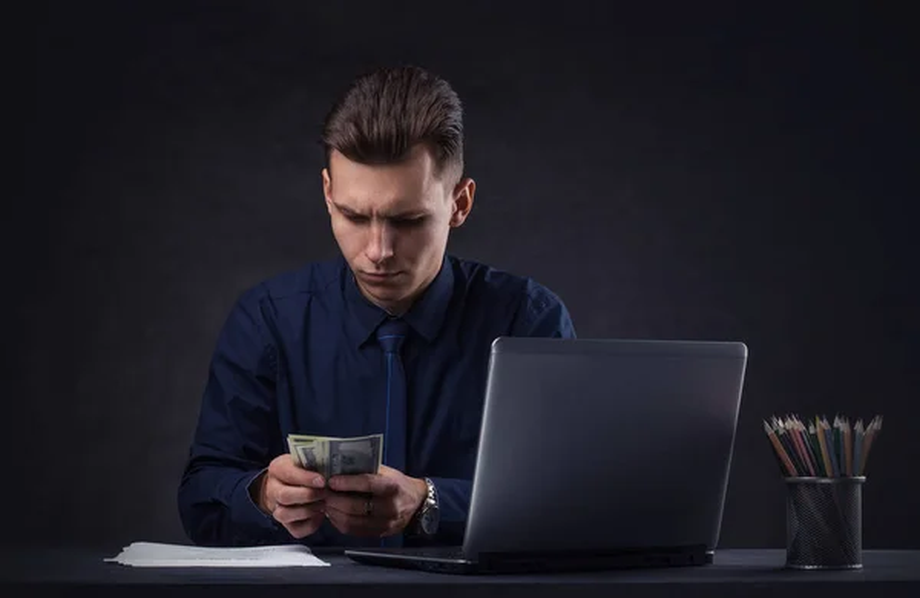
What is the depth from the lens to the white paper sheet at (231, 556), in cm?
266.6
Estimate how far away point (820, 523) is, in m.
2.68
